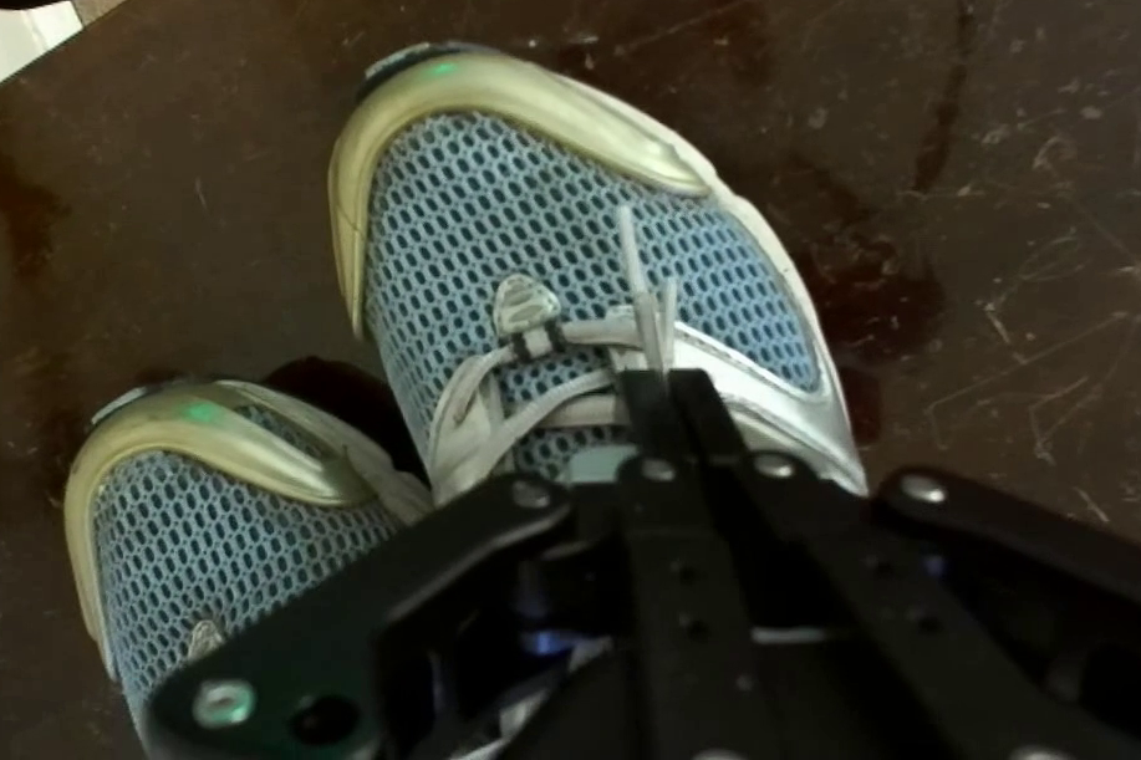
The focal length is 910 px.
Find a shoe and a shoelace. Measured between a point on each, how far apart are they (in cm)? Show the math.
Shoe: pixel (519, 192), depth: about 19.7 cm
Shoelace: pixel (575, 403), depth: about 18.2 cm
Offset in the image plane: about 4.6 cm
Depth offset = 19.7 - 18.2 = 1.5 cm
Total distance = sqrt(offset in the image plane^2 + depth offset^2) = sqrt(4.6^2 + 1.5^2) = 4.8 cm
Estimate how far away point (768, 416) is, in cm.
17.9
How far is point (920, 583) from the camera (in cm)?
9.5
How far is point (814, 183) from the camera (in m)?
0.24
